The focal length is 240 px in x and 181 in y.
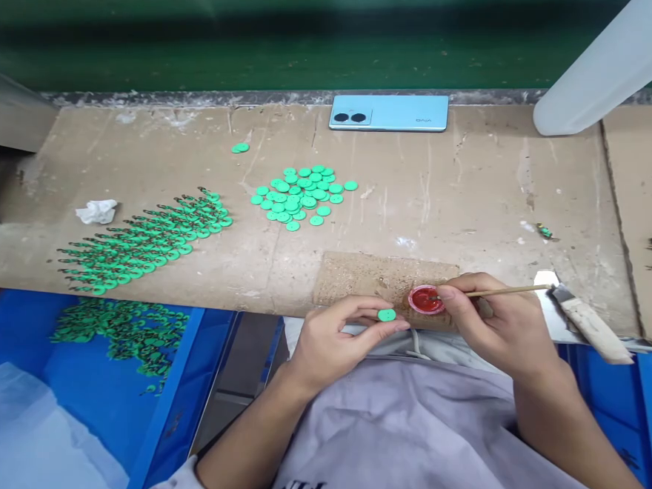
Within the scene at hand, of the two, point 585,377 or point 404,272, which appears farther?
point 585,377

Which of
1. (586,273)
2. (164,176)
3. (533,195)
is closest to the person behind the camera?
(586,273)

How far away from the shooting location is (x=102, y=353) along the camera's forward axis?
0.54 m

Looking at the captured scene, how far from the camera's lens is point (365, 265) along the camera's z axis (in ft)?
0.92

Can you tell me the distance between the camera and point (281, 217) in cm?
31.8

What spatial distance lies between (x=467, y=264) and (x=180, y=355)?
1.559 feet

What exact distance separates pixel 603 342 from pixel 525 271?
11.0 centimetres

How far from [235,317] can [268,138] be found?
0.45m

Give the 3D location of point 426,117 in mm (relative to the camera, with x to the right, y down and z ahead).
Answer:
(138, -229, 321)

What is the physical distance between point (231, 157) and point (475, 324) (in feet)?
1.33

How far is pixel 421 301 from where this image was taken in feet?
0.84

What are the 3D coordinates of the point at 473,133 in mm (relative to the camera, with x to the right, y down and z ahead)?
(199, -198, 310)

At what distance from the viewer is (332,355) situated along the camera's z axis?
20.5cm

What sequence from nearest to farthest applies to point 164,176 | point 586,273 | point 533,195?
point 586,273 < point 533,195 < point 164,176

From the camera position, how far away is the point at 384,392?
0.965 ft

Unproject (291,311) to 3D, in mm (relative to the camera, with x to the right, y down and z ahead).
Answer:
(-40, 107, 284)

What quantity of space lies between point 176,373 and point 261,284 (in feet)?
0.91

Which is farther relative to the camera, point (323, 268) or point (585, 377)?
point (585, 377)

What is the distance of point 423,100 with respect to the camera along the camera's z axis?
32.5cm

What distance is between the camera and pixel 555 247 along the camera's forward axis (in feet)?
0.83

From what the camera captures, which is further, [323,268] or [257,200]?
[257,200]

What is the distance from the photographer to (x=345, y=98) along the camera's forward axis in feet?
1.14

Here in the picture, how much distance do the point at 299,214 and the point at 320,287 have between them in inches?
5.04
